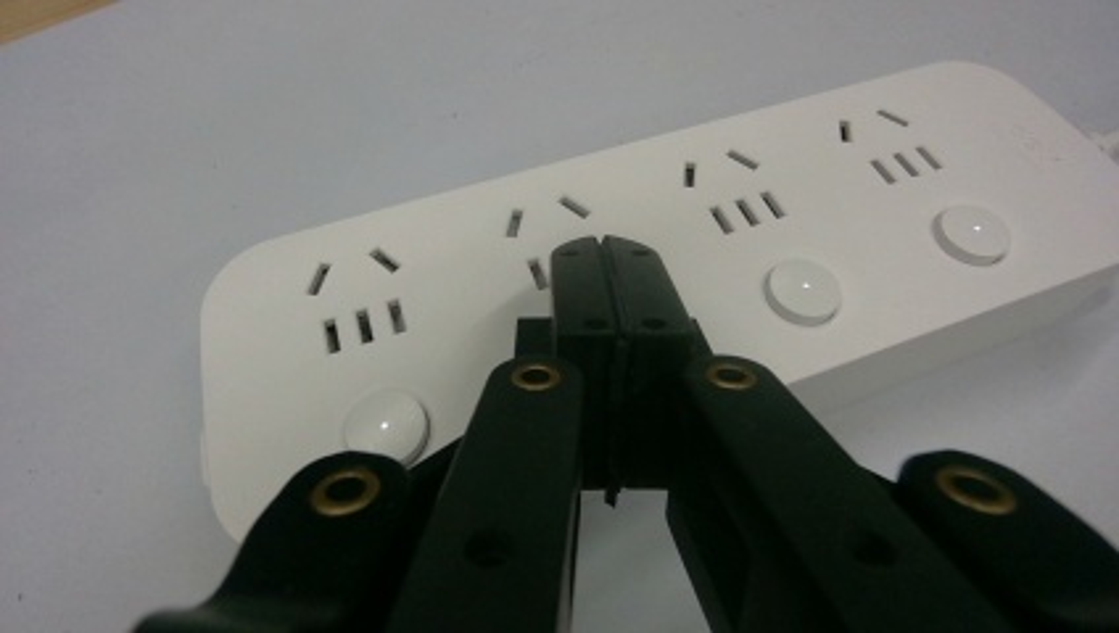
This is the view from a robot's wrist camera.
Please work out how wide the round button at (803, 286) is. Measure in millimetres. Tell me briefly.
The round button at (803, 286) measures 15 mm across.
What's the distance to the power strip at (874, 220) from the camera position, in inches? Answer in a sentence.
The range from the camera to the power strip at (874, 220) is 4.9 in.
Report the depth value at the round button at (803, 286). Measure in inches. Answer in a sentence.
The round button at (803, 286) appears at a camera distance of 4.5 in.
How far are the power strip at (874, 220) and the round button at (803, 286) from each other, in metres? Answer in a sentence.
The straight-line distance between the power strip at (874, 220) and the round button at (803, 286) is 0.028 m.
